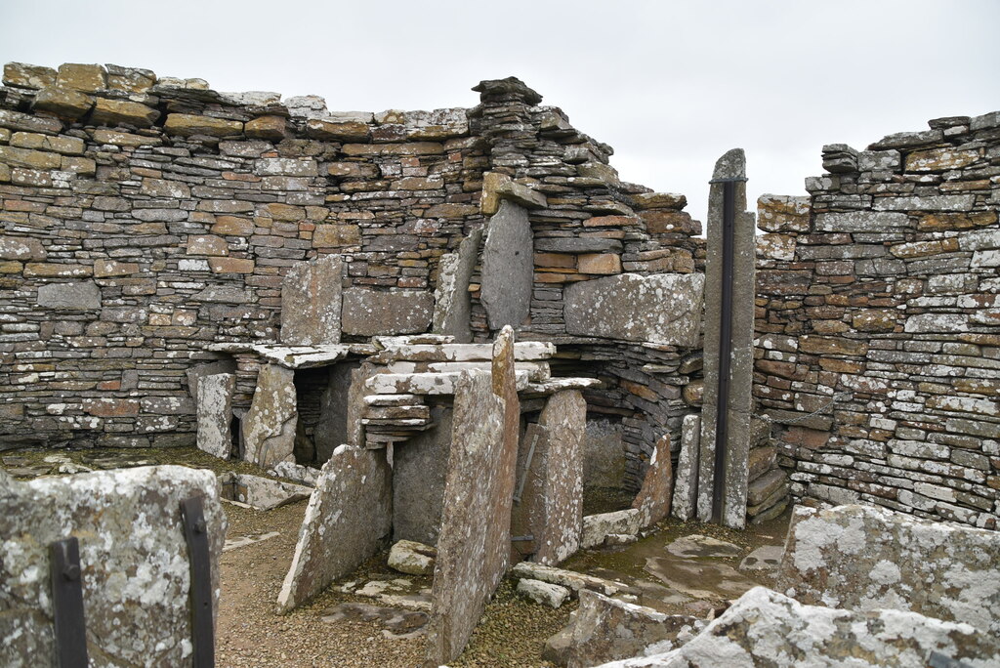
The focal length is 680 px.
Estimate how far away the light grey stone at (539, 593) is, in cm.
466.8
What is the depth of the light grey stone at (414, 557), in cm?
513.7
